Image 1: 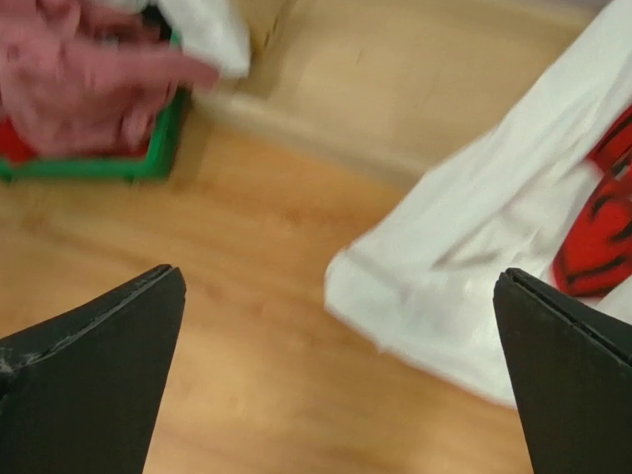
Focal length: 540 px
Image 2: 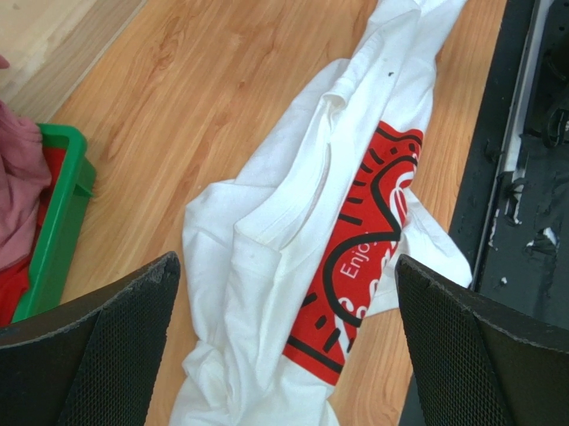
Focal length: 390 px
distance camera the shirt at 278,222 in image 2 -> 319 millimeters
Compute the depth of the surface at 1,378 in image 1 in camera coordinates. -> 75 millimeters
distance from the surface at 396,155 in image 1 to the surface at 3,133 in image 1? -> 414 millimeters
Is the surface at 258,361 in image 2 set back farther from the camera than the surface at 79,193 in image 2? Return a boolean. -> False
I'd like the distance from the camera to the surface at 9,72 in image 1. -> 471 millimeters
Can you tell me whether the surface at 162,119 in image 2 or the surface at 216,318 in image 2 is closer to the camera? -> The surface at 216,318 in image 2
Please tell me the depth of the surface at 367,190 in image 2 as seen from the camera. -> 349 millimeters
